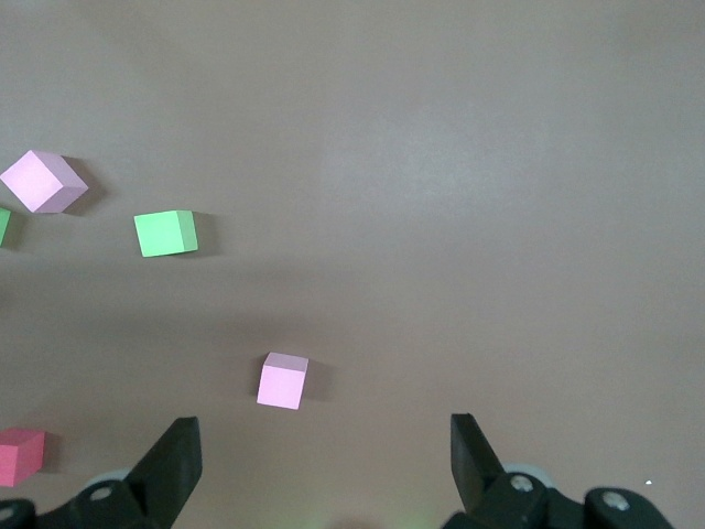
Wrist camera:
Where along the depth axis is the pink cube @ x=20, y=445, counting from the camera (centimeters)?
64.1
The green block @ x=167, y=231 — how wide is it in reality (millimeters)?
76
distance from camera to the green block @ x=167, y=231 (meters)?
0.588
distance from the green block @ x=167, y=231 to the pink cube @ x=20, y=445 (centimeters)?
40.8
